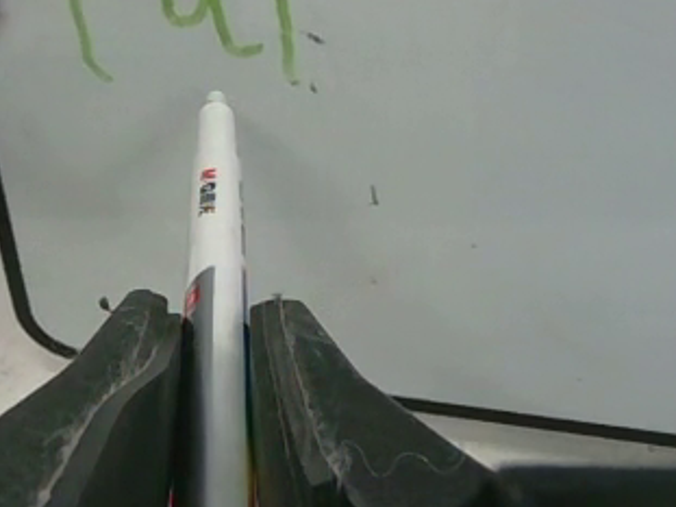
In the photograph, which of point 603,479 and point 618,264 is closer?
point 603,479

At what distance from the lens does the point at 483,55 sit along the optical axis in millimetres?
207

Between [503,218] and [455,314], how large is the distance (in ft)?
0.130

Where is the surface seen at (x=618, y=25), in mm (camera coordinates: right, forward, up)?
(57, 199, 47)

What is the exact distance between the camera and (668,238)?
0.784ft

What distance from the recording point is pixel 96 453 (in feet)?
0.260

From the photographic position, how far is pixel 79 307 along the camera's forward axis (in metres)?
0.289

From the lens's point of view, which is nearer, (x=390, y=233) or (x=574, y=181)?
(x=574, y=181)

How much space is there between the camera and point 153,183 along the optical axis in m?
0.247

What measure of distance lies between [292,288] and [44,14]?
0.103 metres

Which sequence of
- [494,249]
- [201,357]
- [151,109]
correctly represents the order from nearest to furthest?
[201,357] < [151,109] < [494,249]

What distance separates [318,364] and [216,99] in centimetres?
12.3

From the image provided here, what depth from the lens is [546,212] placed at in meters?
0.238

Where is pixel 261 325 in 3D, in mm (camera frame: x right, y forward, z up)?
(-10, 123, -9)

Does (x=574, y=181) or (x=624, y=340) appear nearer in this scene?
(x=574, y=181)

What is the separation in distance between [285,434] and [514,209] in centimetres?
15.9

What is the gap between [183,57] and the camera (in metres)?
0.216

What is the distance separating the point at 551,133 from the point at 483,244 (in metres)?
0.039

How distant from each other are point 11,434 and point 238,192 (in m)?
0.101

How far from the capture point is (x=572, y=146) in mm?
223

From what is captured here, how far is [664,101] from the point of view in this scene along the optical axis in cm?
21.1

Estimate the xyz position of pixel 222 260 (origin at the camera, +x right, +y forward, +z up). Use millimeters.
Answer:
(-20, 159, -1)

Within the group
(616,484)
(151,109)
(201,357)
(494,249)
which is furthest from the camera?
(494,249)
